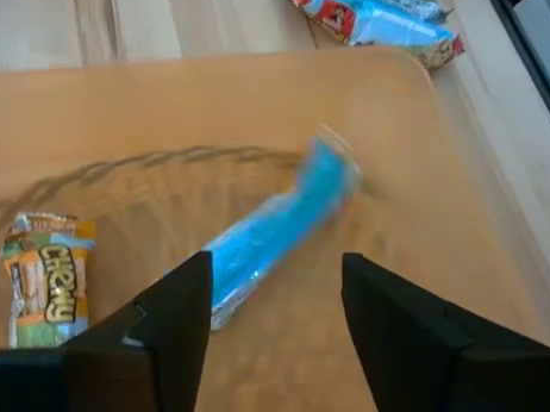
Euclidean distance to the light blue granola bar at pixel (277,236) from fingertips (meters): 0.068
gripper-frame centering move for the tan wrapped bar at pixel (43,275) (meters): 0.090 left, 0.025 down
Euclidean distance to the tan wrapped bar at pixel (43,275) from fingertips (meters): 0.101
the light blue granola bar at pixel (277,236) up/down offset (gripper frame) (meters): 0.020 down
